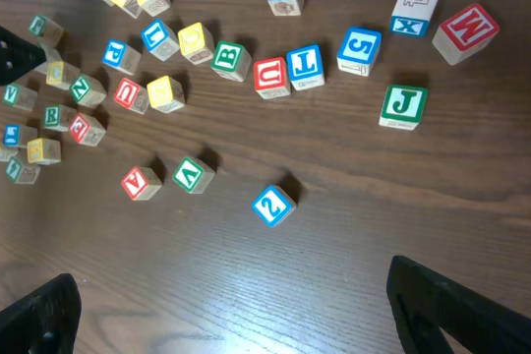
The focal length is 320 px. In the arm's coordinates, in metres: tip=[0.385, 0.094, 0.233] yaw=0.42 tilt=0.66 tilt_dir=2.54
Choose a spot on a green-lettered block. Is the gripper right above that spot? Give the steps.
Green-lettered block: at (406, 97)
Going straight down, the gripper lands at: (315, 239)
Error right in the image ≈ 0.082 m
Error up in the image ≈ 0.121 m
Image right, in the arm's axes = (cos(yaw), sin(yaw)) = (cos(0.42), sin(0.42)) = (0.913, 0.408)
Image up, in the arm's axes = (-sin(yaw), cos(yaw)) = (-0.408, 0.913)
Move = error right × image right + error up × image up = 0.082 × (0.913, 0.408) + 0.121 × (-0.408, 0.913) = (0.025, 0.144) m
New position = tip + move = (0.385, 0.094) + (0.025, 0.144) = (0.410, 0.238) m
Distance to move = √(0.025² + 0.144²) = 0.146 m
Lined up (within 0.02 m)? 0.146 ≥ 0.02, so no
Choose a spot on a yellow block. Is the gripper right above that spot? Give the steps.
Yellow block: at (192, 33)
Going straight down, the gripper lands at: (315, 239)
Error right in the image ≈ -0.121 m
Error up in the image ≈ 0.220 m
Image right, in the arm's axes = (cos(yaw), sin(yaw)) = (cos(0.42), sin(0.42)) = (0.913, 0.408)
Image up, in the arm's axes = (-sin(yaw), cos(yaw)) = (-0.408, 0.913)
Move = error right × image right + error up × image up = -0.121 × (0.913, 0.408) + 0.220 × (-0.408, 0.913) = (-0.200, 0.151) m
New position = tip + move = (0.385, 0.094) + (-0.200, 0.151) = (0.185, 0.245) m
Distance to move = √((-0.200)² + 0.151²) = 0.251 m
Lined up (within 0.02 m)? 0.251 ≥ 0.02, so no
